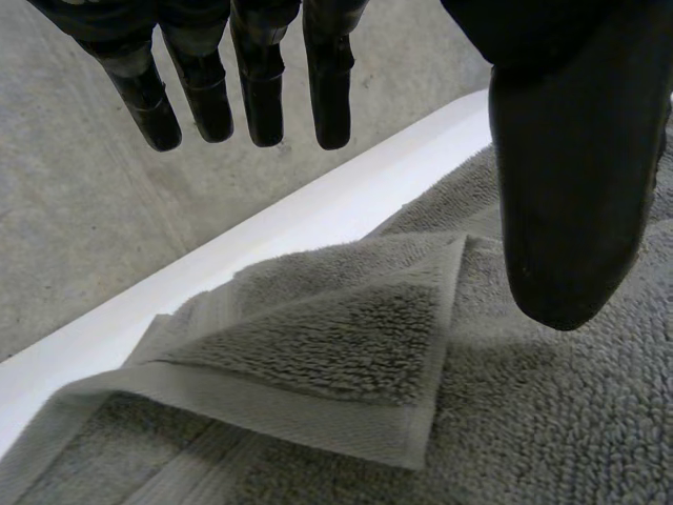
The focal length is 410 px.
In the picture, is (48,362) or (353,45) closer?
(48,362)

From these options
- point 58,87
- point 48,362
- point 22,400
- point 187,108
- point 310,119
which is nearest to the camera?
point 22,400

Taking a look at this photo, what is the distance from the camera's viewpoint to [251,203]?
62.6 cm

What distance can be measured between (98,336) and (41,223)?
0.175 meters

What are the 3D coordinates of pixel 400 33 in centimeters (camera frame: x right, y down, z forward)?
(11.5, -41.0, 75.4)

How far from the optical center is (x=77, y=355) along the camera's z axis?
387mm

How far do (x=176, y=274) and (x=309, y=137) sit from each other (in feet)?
1.020

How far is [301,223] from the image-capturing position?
1.605 ft

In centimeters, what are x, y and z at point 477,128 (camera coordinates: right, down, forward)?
(21.5, -19.5, 62.9)

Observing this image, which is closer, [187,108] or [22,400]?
[22,400]

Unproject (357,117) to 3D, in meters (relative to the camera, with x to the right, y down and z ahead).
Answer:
(0.034, -0.243, 0.721)

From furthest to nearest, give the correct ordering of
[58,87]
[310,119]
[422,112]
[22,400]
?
[422,112] > [310,119] > [58,87] > [22,400]

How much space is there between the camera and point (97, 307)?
1.704 feet

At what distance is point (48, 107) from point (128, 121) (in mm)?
84

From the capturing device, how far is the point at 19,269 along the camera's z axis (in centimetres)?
47.3

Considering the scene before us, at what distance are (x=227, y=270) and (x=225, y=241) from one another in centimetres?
12.9

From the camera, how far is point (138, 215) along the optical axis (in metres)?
0.540

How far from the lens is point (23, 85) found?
0.460 m

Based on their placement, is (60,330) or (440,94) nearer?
(60,330)

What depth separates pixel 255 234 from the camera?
1.733ft

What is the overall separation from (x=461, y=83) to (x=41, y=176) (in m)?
0.764

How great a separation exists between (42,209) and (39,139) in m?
0.081

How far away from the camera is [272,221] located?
1.803 ft
